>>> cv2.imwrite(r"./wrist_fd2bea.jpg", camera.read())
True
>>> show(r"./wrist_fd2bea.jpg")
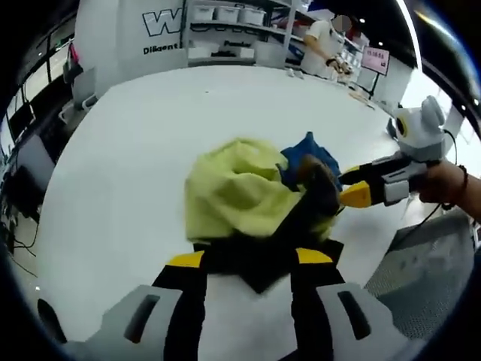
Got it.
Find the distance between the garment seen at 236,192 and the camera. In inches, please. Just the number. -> 5.3
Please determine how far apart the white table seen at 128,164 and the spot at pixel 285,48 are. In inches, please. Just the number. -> 104.2
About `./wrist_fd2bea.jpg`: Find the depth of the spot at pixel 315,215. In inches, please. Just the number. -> 4.7
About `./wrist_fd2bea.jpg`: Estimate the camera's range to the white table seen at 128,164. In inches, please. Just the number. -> 8.3
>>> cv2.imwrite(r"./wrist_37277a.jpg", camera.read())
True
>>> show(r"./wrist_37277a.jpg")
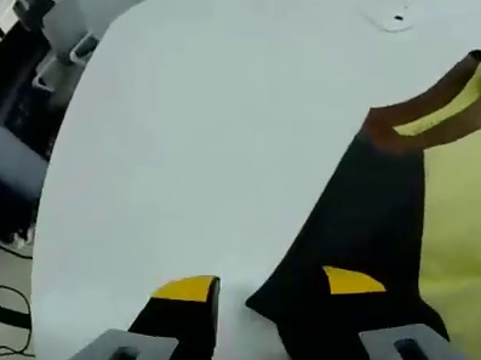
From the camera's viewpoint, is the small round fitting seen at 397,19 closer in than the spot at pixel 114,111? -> yes
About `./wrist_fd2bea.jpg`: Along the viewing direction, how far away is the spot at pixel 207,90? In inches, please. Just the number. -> 17.8
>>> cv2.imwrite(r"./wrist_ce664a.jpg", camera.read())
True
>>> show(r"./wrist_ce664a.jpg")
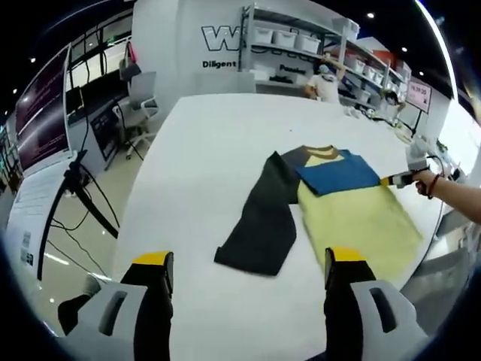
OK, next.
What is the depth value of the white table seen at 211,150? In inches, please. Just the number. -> 16.4
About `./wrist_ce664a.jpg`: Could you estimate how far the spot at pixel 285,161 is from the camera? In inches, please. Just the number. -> 15.3
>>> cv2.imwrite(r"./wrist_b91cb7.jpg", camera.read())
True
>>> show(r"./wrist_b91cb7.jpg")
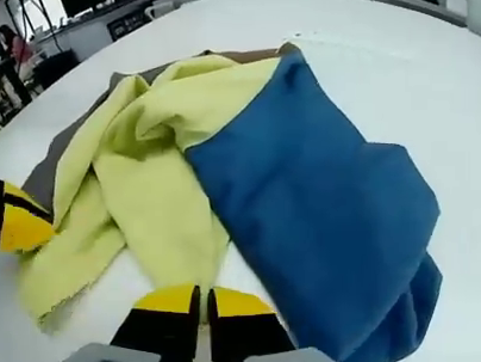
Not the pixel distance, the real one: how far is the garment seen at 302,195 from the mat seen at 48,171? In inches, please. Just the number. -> 9.3
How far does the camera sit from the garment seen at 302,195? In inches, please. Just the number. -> 5.8
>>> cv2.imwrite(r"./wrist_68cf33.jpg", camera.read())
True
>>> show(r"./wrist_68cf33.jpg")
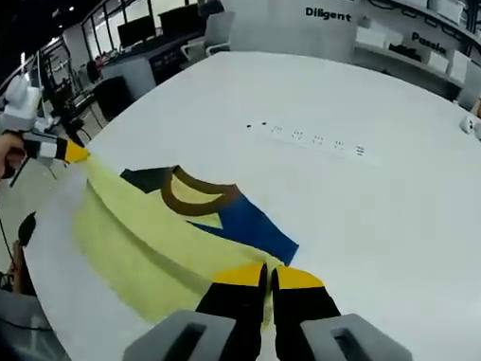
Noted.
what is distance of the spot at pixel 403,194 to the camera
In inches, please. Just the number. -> 9.7
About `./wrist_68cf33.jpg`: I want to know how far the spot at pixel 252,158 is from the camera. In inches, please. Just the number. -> 13.4
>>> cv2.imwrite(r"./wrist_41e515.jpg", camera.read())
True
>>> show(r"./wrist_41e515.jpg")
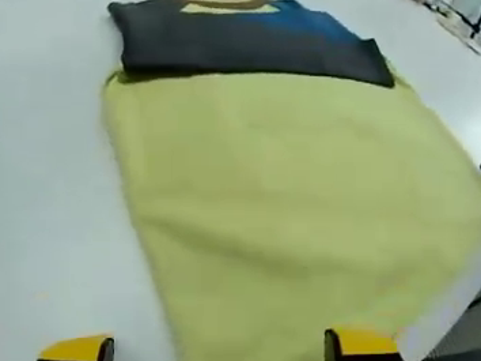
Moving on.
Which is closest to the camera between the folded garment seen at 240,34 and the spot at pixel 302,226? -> spot at pixel 302,226
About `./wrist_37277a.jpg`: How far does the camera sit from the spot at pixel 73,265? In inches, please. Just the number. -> 7.6
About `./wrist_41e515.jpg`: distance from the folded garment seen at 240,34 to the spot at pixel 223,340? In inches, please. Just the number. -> 11.0
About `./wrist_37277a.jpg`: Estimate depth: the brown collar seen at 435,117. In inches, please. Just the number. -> 5.3
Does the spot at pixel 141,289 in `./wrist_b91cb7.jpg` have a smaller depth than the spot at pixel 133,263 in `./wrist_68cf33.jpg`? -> yes
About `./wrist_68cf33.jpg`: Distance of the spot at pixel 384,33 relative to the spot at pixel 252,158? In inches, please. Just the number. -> 74.0
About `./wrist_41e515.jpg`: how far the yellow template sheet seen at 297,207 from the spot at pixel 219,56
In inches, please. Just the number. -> 6.1
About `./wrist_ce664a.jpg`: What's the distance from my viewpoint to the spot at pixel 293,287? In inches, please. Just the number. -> 7.2
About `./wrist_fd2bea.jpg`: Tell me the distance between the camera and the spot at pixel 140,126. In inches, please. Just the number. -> 11.2
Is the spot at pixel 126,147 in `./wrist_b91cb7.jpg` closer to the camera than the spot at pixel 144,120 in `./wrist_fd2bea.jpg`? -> yes
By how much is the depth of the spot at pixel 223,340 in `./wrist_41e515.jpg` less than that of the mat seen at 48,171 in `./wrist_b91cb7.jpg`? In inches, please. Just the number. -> 3.1
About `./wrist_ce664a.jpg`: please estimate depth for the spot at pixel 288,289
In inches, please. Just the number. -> 7.1
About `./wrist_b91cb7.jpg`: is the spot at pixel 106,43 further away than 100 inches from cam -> no
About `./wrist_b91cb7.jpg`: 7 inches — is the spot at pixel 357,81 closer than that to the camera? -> no
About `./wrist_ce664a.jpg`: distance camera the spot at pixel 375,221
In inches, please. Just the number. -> 10.3
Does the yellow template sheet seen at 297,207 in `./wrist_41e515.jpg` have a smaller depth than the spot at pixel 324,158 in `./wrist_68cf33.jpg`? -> yes
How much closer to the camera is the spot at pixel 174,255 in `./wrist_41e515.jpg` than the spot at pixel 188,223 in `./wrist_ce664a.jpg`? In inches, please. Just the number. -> 4.5
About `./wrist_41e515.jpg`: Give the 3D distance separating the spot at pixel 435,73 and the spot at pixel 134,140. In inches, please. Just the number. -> 20.6
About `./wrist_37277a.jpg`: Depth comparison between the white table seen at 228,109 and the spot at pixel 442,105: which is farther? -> white table seen at 228,109
